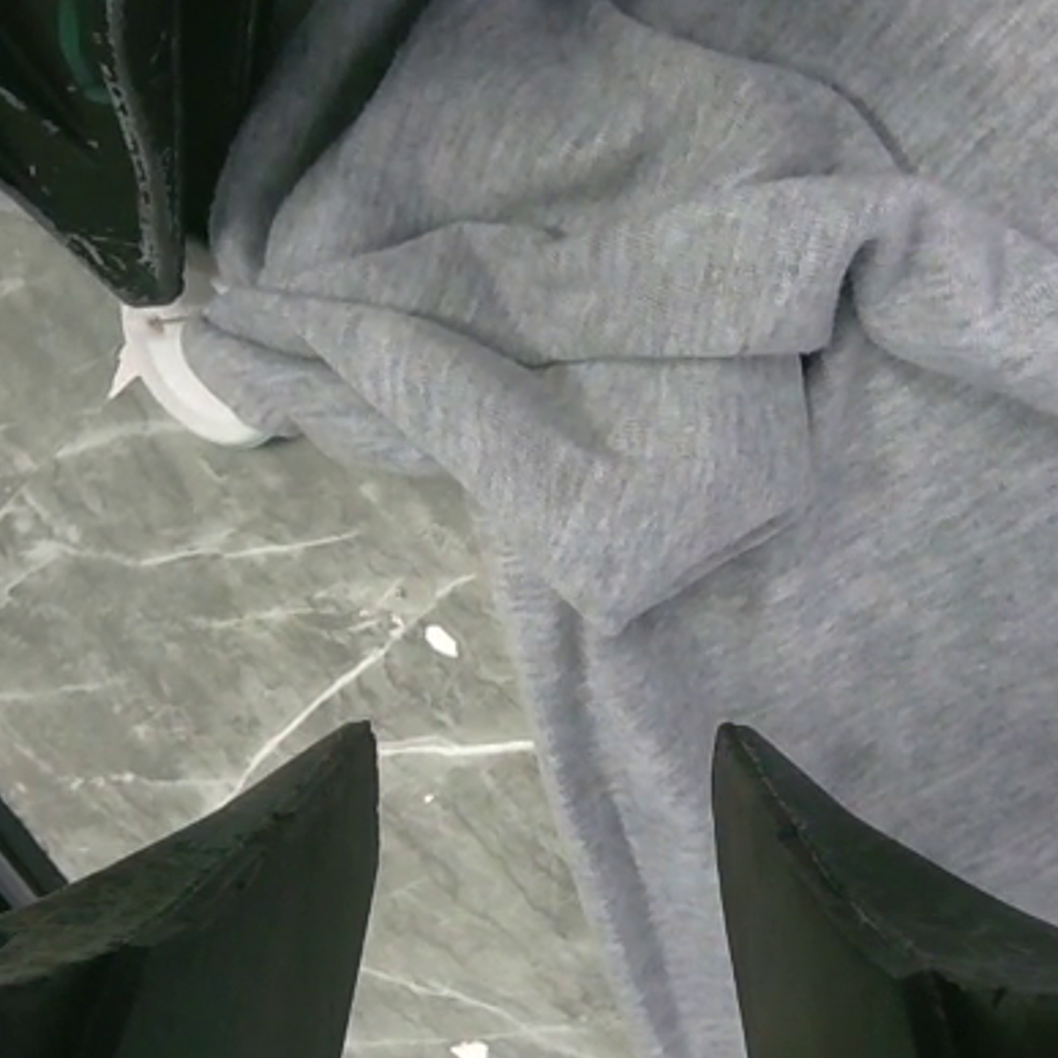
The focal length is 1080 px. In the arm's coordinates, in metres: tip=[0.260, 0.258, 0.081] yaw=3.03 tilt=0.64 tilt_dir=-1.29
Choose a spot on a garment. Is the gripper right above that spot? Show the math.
Garment: pixel (914, 361)
Going straight down, the gripper lands at: (651, 613)
Gap right in the image ≈ 0.045 m
Gap up in the image ≈ 0.049 m
Image right, in the arm's axes = (cos(yaw), sin(yaw)) = (cos(3.03), sin(3.03)) = (-0.994, 0.111)
Image up, in the arm's axes = (-sin(yaw), cos(yaw)) = (-0.111, -0.994)
Move = gap right × image right + gap up × image up = 0.045 × (-0.994, 0.111) + 0.049 × (-0.111, -0.994) = (-0.050, -0.044) m
Goal = tip + move = (0.260, 0.258) + (-0.050, -0.044) = (0.210, 0.214) m
Distance to move = √((-0.050)² + (-0.044)²) = 0.067 m
Lined up (within 0.02 m)? 0.067 ≥ 0.02, so no
